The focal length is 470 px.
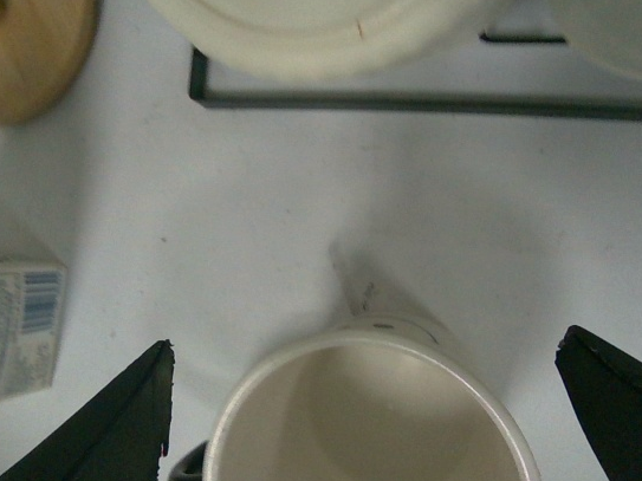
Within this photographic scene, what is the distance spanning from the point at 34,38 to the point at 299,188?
17.0 cm

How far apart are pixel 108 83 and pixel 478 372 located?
0.775 ft

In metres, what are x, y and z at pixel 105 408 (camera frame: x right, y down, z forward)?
(-0.036, 0.028, 0.076)

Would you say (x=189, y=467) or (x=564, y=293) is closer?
(x=189, y=467)

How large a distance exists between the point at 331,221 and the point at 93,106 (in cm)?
14.7

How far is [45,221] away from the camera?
258 mm

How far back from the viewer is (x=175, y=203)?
0.784ft

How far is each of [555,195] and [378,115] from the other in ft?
0.274

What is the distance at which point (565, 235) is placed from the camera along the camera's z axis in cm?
19.9

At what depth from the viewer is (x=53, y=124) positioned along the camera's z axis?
25.8 centimetres

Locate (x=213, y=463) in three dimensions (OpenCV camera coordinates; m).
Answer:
(-0.032, 0.066, 0.138)

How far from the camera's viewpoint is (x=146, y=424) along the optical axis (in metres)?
0.084

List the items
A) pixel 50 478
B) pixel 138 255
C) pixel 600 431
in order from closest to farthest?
pixel 50 478
pixel 600 431
pixel 138 255

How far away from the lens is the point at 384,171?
215 mm

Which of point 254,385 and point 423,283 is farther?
point 423,283

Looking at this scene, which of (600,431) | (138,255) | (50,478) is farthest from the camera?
(138,255)

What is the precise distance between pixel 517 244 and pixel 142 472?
171 millimetres

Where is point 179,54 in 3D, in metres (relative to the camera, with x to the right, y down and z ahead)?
(-0.073, -0.096, 0.240)

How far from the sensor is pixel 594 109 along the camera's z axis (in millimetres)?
194

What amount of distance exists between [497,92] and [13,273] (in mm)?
239

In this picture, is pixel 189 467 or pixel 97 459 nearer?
pixel 97 459

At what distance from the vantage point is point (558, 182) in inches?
7.86

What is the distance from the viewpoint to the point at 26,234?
261 millimetres
